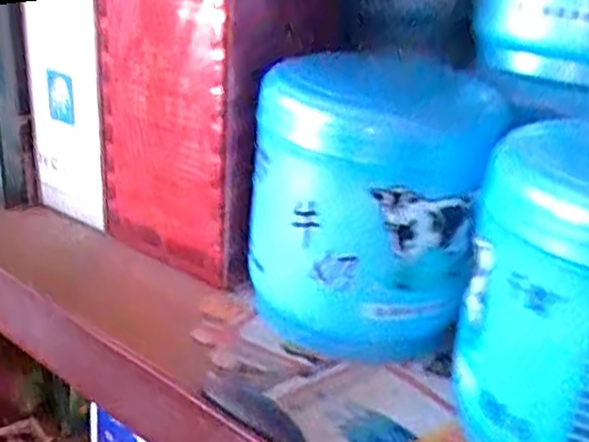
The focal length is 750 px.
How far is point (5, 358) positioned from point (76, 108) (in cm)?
15.9

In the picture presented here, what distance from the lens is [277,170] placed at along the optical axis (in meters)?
0.191

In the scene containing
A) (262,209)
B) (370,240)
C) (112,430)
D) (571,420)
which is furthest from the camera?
(112,430)

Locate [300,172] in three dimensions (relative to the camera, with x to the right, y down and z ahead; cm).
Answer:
(0.1, -1.2, 18.4)

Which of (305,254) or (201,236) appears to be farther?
(201,236)

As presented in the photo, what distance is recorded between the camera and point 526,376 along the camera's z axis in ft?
0.493

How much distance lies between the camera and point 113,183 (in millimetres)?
245

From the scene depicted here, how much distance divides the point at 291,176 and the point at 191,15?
0.054 m

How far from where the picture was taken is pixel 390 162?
0.590 feet

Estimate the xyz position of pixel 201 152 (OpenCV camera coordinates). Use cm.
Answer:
(-2.6, -1.9, 21.3)

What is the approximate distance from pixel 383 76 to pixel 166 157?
6.9cm

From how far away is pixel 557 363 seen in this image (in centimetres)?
14.4

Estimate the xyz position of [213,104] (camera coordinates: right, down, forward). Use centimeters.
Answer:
(-2.2, -3.2, 20.4)

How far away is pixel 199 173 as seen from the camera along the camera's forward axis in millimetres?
217

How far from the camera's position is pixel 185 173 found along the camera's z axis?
8.74 inches

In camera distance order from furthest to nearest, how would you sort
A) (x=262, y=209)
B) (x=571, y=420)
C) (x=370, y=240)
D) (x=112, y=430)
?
1. (x=112, y=430)
2. (x=262, y=209)
3. (x=370, y=240)
4. (x=571, y=420)

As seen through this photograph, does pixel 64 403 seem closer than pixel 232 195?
No

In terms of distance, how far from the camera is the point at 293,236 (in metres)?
0.189

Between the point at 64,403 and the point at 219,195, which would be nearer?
the point at 219,195

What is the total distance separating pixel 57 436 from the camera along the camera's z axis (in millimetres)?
371

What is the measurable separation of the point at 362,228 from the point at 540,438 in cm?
6.0

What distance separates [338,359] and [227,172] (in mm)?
60
